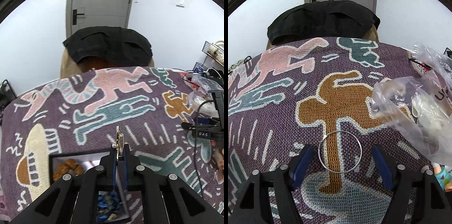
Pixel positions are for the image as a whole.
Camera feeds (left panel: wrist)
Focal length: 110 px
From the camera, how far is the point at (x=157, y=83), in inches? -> 14.5
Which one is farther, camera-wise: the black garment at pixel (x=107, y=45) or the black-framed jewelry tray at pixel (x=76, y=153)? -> black garment
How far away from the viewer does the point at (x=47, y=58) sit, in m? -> 1.132
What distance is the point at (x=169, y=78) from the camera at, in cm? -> 40.4
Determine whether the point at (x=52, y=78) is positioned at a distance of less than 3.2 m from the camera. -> yes
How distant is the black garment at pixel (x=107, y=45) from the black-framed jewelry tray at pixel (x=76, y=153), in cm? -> 50.5
